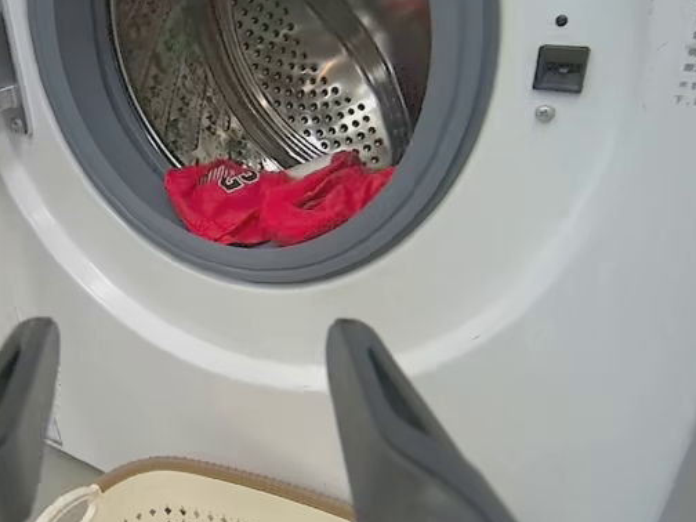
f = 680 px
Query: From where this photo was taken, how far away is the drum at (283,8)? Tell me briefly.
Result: 80.5 cm.
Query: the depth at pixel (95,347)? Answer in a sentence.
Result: I'd say 59.5 cm.
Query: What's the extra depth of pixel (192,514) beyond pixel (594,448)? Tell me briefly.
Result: 13.8 cm, approximately.
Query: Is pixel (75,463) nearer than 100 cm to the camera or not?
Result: yes
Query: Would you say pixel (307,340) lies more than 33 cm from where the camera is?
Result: yes
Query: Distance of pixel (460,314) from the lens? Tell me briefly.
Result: 44.8 cm or so.
